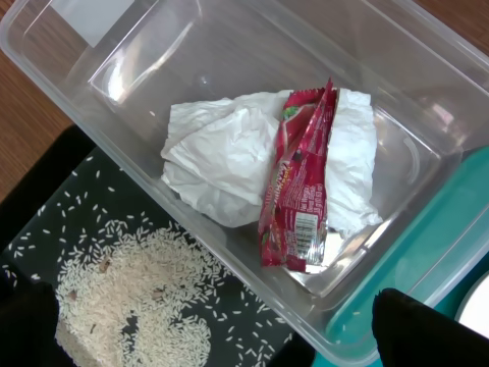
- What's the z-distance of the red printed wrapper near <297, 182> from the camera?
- 23.6 centimetres
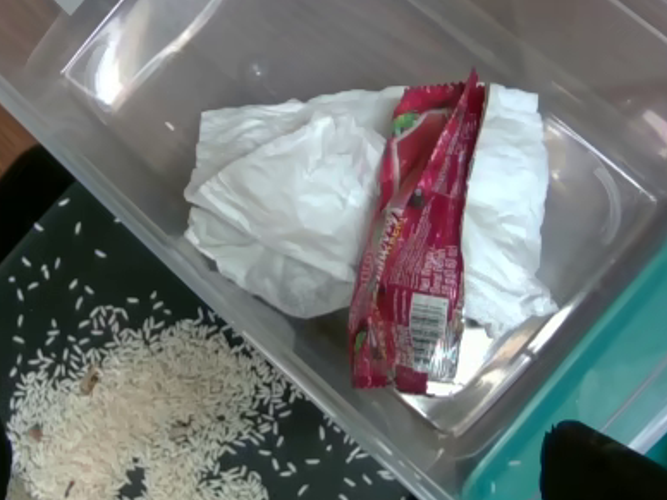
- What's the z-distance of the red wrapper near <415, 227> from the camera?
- 23.1 centimetres
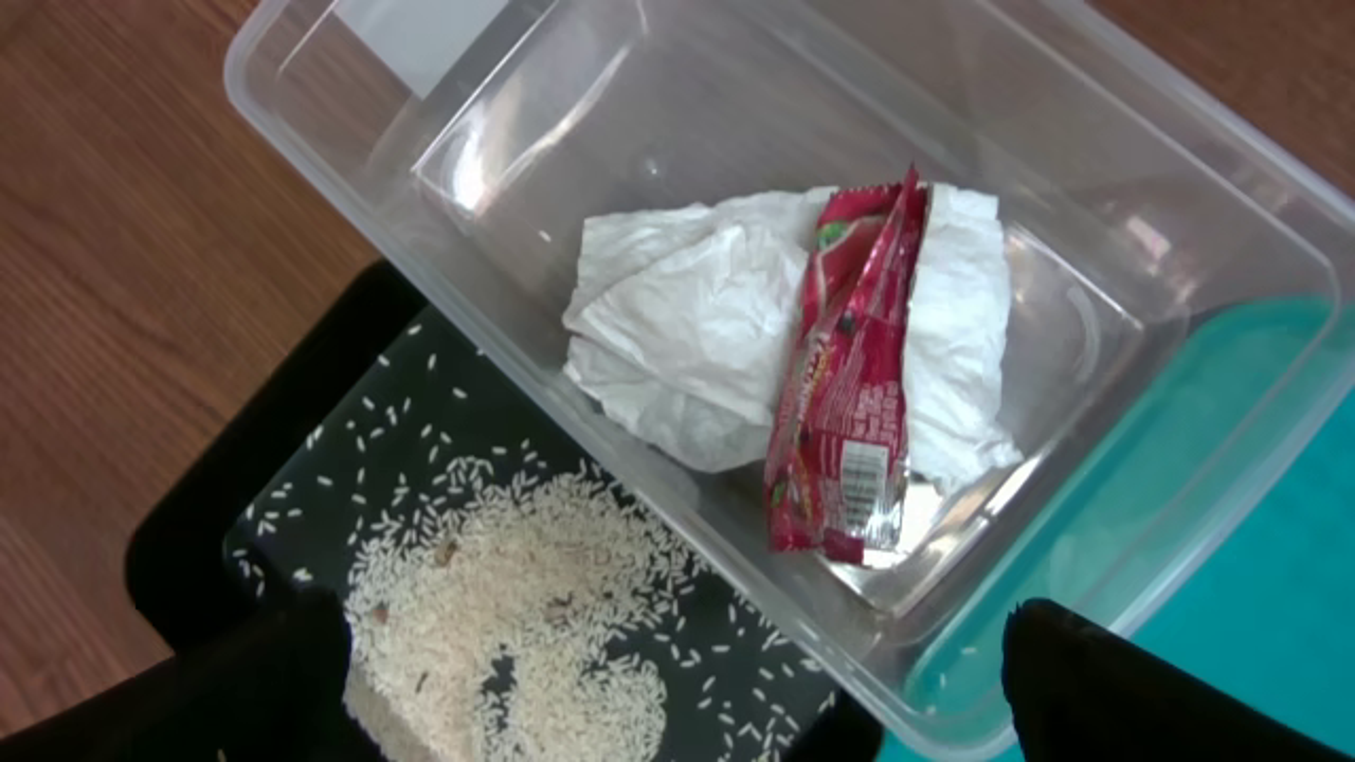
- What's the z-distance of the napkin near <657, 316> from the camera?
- 23.5 centimetres
